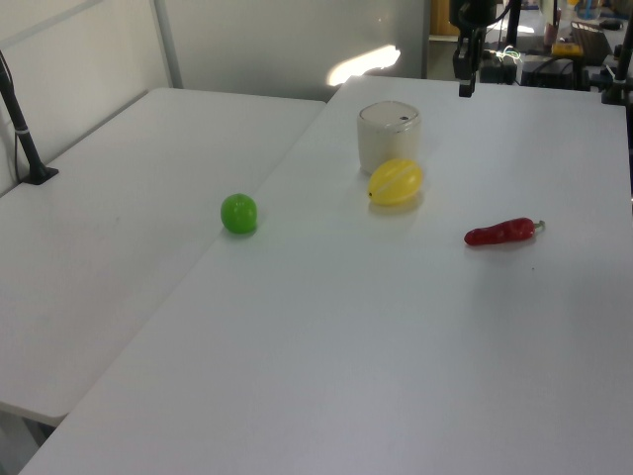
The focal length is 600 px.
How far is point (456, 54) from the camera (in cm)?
96.5
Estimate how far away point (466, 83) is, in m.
1.03
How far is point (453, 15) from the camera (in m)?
0.96
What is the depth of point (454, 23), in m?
0.96
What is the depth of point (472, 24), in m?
0.95
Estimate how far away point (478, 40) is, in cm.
97.9
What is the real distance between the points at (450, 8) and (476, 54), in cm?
8.7
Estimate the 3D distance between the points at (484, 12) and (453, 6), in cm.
4.9
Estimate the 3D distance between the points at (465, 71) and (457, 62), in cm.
2.5
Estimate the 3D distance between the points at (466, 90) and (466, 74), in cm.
4.0
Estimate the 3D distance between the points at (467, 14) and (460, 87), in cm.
13.8
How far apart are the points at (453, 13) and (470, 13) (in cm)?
2.9
